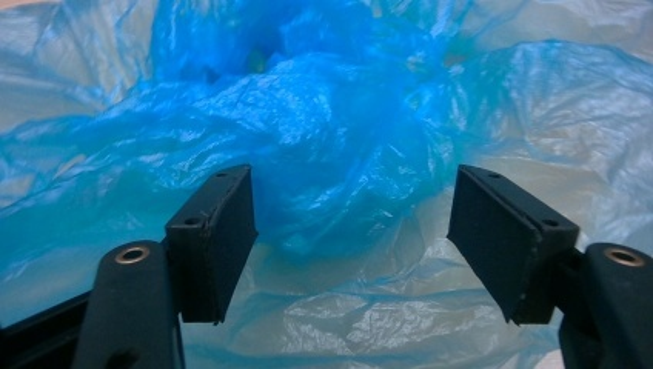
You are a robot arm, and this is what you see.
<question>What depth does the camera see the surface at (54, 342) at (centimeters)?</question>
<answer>The camera is 6.2 centimetres from the surface at (54, 342).</answer>
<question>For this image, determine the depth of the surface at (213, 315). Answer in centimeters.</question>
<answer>It's roughly 7.7 centimetres from the lens.</answer>
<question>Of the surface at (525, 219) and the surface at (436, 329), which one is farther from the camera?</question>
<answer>The surface at (436, 329) is the farther one.</answer>
